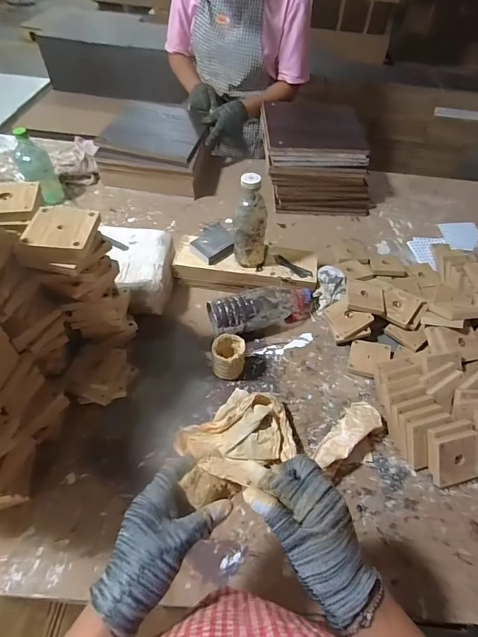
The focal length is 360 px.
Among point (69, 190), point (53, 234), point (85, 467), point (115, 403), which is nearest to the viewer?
point (53, 234)

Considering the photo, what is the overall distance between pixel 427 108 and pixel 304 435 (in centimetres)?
196.7

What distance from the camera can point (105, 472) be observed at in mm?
621

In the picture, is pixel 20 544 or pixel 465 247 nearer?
pixel 20 544

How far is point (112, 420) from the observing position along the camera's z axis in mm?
683

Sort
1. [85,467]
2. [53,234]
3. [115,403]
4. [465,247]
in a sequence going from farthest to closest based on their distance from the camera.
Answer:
[465,247]
[115,403]
[85,467]
[53,234]

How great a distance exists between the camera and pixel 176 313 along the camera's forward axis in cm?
84.6

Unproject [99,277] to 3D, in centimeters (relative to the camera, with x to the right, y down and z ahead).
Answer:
(-21.7, -6.4, 57.8)

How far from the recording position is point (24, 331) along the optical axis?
1.866 ft

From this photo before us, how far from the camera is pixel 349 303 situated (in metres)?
0.809

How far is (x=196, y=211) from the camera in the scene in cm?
109.9

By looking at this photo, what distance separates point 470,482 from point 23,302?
0.792m

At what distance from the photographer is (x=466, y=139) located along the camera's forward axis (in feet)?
5.944

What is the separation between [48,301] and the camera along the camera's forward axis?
1.950ft

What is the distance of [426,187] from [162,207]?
0.885 m

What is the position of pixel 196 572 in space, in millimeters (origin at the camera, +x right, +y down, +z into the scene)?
(-58, 354, 520)

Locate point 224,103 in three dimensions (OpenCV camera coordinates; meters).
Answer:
(-0.045, -0.686, 1.146)

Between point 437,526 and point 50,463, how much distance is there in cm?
64.2

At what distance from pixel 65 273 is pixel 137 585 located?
38.5 cm

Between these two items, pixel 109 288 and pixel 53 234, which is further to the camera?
pixel 109 288

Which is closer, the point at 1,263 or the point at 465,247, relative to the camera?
the point at 1,263

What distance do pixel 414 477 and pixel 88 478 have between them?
0.552m

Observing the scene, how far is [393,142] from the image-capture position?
2003mm
